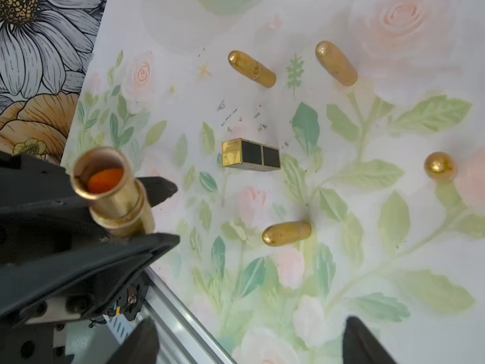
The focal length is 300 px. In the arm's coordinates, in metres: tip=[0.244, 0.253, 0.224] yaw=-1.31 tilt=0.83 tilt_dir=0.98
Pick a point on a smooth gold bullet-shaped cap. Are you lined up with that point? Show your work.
Smooth gold bullet-shaped cap: pixel (240, 59)
Where the gripper would land, going straight down: (393, 245)
Error right in the picture ≈ -0.119 m
Error up in the picture ≈ 0.165 m
Picture right, in the arm's axes = (cos(yaw), sin(yaw)) = (cos(-1.31), sin(-1.31)) = (0.258, -0.966)
Picture up, in the arm's axes = (-sin(yaw), cos(yaw)) = (0.966, 0.258)
Move = error right × picture right + error up × picture up = -0.119 × (0.258, -0.966) + 0.165 × (0.966, 0.258) = (0.129, 0.158) m
Goal = tip + move = (0.244, 0.253) + (0.129, 0.158) = (0.373, 0.411) m
Distance to move = √(0.129² + 0.158²) = 0.204 m
Lined up (within 0.02 m)? 0.204 ≥ 0.02, so no
